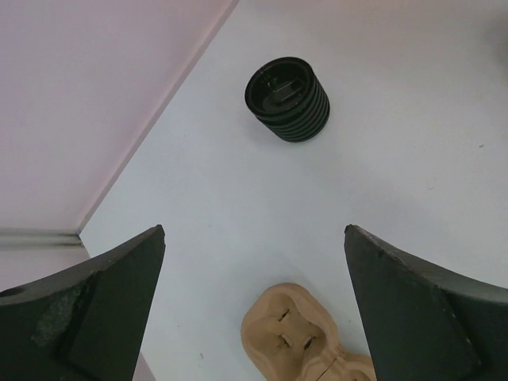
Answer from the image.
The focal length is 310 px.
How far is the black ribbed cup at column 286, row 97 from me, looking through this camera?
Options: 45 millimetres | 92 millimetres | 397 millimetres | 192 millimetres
397 millimetres
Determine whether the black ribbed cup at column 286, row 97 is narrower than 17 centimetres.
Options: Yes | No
Yes
